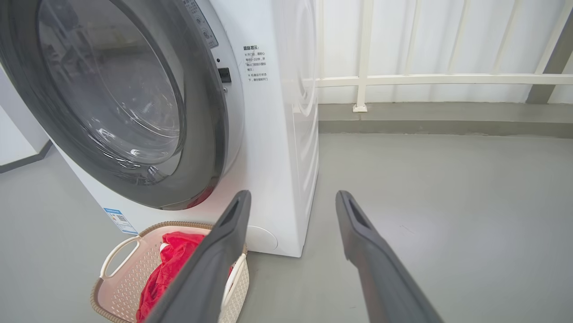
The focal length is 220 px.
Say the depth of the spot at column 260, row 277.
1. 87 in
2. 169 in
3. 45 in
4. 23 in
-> 4
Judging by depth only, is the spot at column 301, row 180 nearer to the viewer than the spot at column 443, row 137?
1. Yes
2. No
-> 1
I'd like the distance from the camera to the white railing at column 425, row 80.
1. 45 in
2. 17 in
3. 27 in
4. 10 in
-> 1
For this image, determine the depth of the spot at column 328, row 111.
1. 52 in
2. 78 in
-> 1
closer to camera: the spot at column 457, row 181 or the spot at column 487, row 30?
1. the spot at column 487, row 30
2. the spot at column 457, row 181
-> 2
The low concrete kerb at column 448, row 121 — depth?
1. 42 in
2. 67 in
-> 1
